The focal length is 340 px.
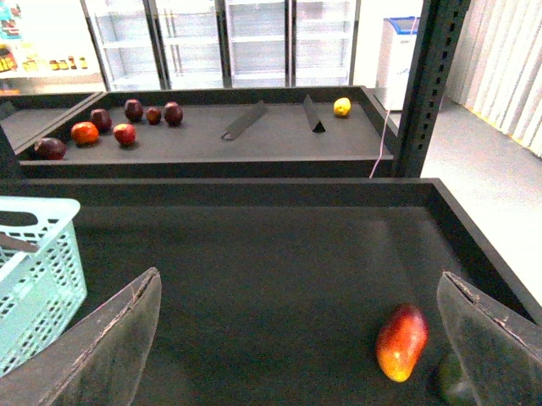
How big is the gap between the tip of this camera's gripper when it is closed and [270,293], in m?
0.533

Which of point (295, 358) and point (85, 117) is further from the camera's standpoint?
point (85, 117)

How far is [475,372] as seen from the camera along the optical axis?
0.084 m

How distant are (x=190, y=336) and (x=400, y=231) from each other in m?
0.505

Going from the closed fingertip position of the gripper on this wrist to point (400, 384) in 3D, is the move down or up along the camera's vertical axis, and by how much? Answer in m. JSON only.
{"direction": "down", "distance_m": 0.226}

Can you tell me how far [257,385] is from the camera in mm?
477

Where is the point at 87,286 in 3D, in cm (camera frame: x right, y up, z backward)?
(-34.2, -14.8, -62.4)

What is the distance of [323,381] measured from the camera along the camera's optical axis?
476 millimetres

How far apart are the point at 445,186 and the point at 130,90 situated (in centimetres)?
133.3

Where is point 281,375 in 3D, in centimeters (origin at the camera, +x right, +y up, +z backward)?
(1.5, -24.5, -48.6)

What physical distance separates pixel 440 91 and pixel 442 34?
0.112 meters

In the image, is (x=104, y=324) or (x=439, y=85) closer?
(x=104, y=324)

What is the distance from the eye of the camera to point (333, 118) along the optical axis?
4.371 ft

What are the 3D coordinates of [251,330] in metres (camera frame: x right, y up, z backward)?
(-0.032, -0.202, -0.552)

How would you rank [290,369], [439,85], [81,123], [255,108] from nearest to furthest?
1. [290,369]
2. [439,85]
3. [81,123]
4. [255,108]

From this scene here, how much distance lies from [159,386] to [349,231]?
0.489m

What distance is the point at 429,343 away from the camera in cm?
51.8

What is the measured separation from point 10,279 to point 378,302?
547 mm

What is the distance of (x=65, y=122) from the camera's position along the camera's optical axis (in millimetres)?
1189

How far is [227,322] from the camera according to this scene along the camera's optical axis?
0.565 meters

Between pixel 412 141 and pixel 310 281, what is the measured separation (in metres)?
0.408

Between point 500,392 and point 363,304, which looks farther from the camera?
point 363,304

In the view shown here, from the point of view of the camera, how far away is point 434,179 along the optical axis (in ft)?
2.663

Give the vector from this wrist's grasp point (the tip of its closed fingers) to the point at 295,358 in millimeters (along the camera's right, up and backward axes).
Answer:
(28, -206, -408)

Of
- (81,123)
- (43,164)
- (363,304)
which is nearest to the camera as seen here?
(363,304)

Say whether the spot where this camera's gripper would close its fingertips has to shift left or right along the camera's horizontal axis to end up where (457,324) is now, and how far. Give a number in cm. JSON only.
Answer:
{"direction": "right", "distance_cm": 4.3}

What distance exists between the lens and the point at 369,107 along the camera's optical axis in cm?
133.3
